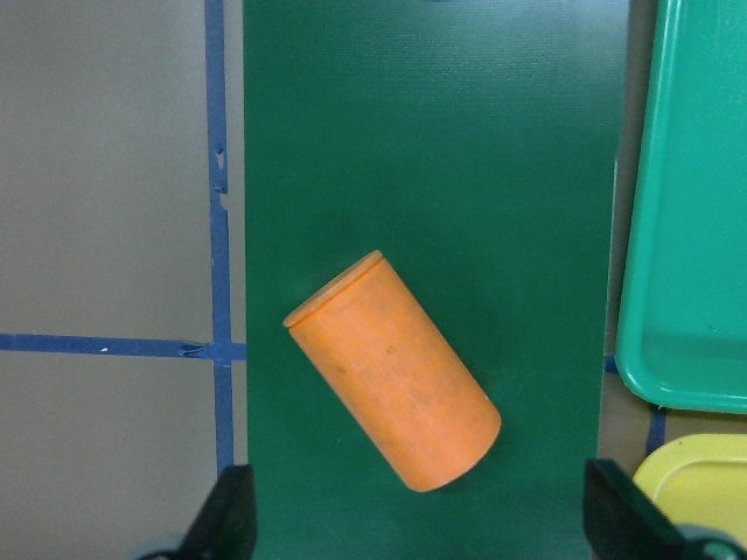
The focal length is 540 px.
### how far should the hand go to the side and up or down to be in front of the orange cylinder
Left: 0.2 in, up: 0.9 in

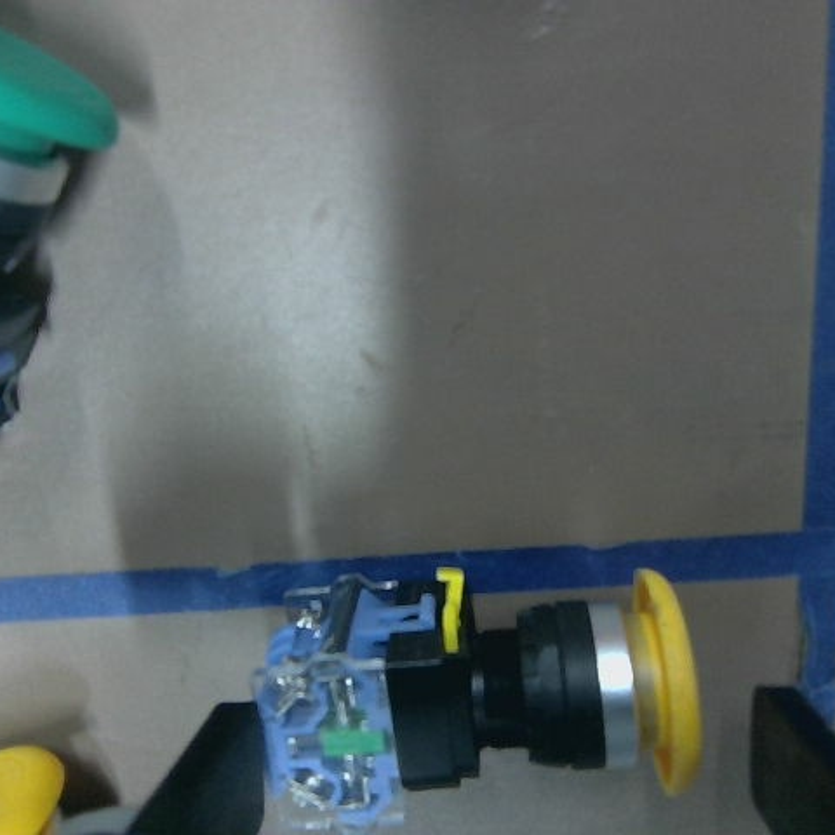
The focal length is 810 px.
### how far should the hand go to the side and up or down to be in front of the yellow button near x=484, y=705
Left: 0.2 in, up: 0.5 in

